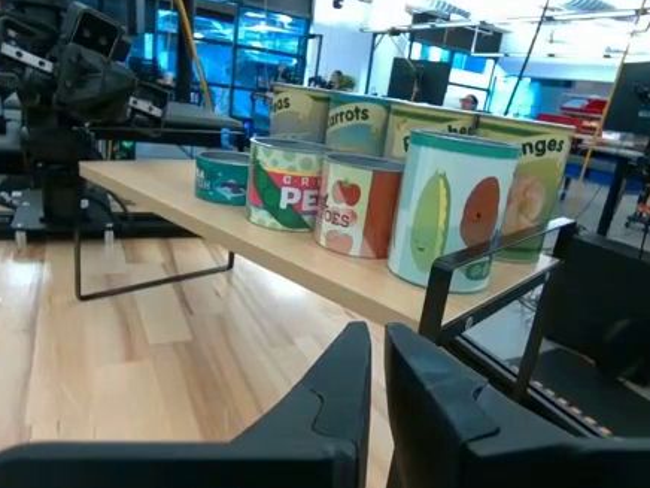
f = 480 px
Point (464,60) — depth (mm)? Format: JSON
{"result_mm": 4310}
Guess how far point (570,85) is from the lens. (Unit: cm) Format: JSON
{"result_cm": 419.9}
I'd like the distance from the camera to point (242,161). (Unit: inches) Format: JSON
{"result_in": 16.0}
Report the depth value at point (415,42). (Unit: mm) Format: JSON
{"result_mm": 4328}
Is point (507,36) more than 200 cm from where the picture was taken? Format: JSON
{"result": true}
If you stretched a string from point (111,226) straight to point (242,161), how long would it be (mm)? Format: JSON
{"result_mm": 375}
